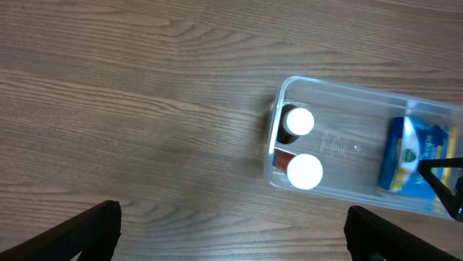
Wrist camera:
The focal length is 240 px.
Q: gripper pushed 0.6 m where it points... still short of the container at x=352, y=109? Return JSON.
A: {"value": false}
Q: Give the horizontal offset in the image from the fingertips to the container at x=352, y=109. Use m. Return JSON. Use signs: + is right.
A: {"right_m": 0.192}
